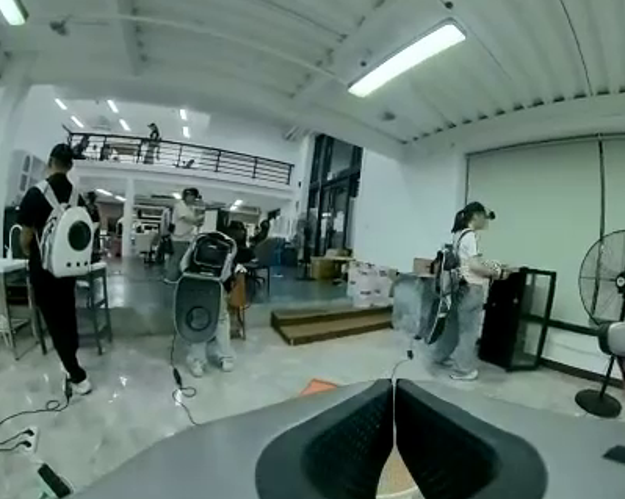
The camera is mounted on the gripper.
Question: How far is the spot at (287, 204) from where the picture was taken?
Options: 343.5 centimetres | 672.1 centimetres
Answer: 672.1 centimetres

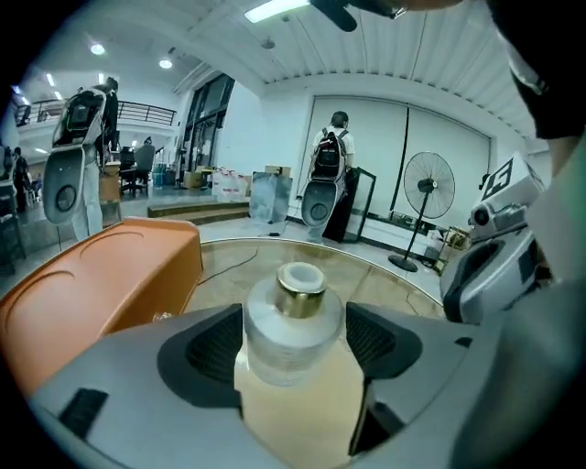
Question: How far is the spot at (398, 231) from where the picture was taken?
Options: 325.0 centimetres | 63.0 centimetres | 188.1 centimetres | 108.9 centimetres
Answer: 188.1 centimetres

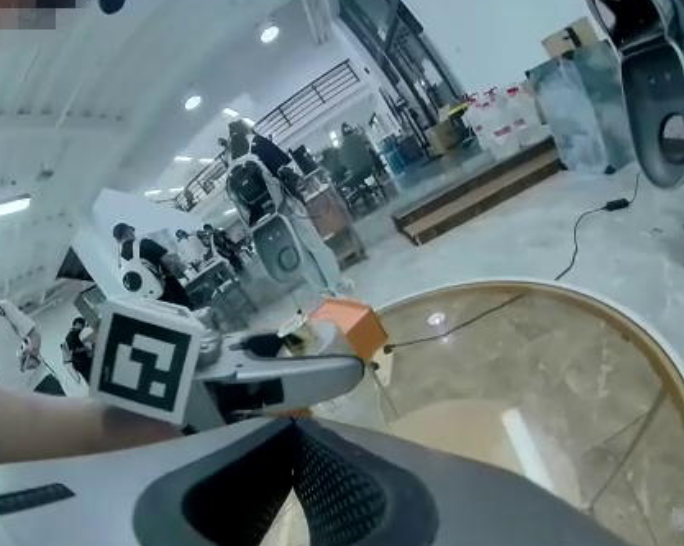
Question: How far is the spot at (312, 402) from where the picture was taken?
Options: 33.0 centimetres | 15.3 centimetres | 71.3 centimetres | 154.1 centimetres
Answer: 15.3 centimetres

